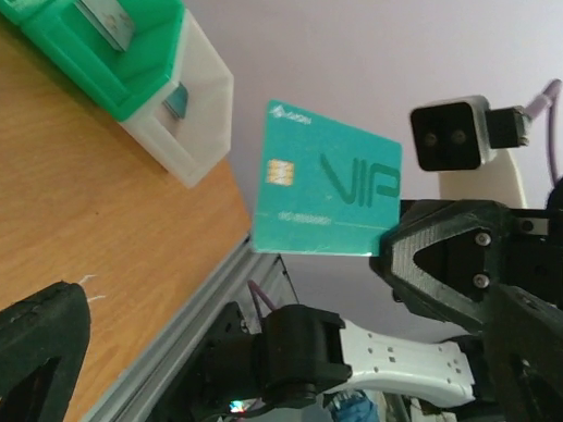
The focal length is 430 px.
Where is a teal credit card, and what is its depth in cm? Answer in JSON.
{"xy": [328, 198], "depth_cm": 16.5}
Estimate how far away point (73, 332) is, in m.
0.089
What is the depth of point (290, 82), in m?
0.683
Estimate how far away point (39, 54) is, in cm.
38.0
